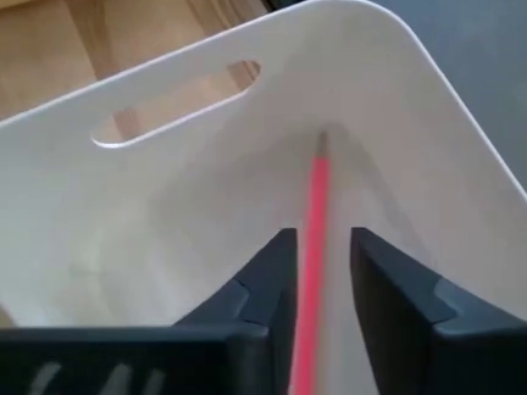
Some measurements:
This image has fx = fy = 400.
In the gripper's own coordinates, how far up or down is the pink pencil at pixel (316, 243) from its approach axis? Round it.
3 centimeters down

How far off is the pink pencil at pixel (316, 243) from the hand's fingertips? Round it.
6 centimeters

